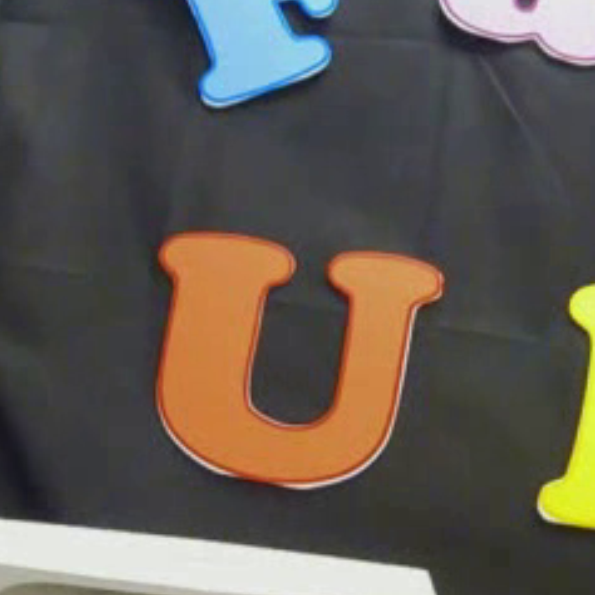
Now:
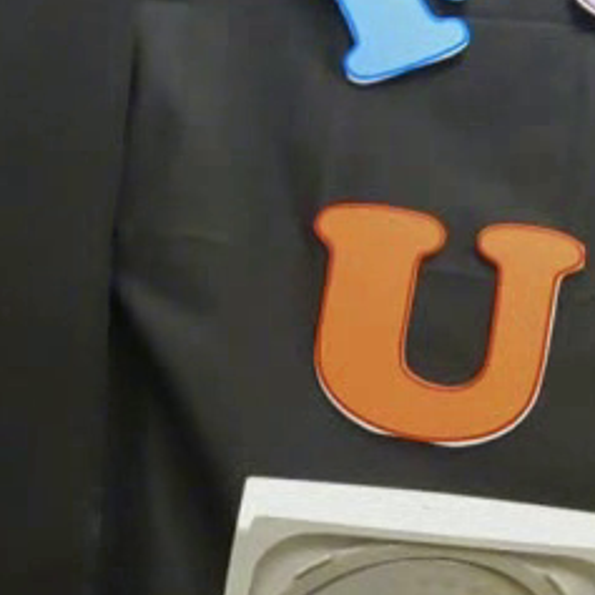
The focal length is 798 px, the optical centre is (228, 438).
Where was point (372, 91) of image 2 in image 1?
[227, 114]
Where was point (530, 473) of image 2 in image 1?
[384, 515]
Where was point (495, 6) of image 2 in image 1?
[361, 23]
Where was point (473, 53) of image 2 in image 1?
[334, 73]
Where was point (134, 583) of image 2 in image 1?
out of view
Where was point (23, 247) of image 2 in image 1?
out of view
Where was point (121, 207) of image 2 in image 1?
out of view
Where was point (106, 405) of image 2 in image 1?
out of view
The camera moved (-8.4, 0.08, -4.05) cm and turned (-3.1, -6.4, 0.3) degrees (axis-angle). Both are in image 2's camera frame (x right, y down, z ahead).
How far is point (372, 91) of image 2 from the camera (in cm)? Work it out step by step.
Same point in image 1: (227, 114)
Lens distortion: too large to triangulate
Estimated depth ≈ 86.1 cm
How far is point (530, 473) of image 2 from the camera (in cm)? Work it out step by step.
Same point in image 1: (384, 515)
Lens distortion: too large to triangulate
Estimated depth ≈ 84.4 cm
